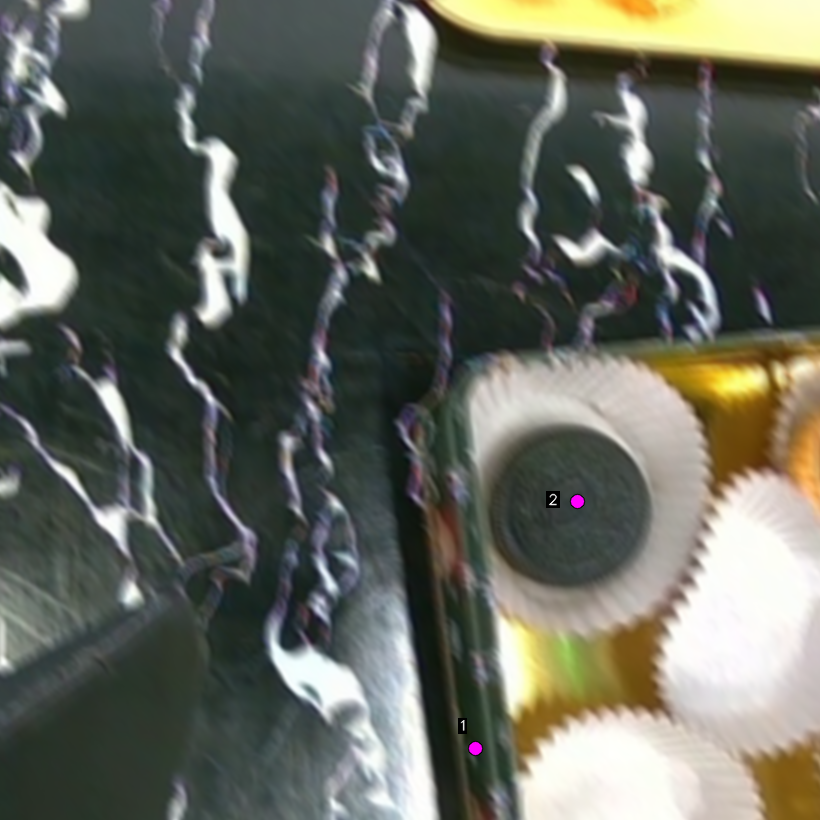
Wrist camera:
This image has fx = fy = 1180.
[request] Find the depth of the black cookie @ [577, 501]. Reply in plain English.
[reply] Its depth is about 0.327 metres.
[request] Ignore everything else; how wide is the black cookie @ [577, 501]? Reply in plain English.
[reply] Just about 0.044 metres.
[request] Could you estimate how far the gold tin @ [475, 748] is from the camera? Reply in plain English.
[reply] 0.309 metres from the camera.
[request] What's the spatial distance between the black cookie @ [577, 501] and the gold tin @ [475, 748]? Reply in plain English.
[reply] Around 0.072 metres, point to point.
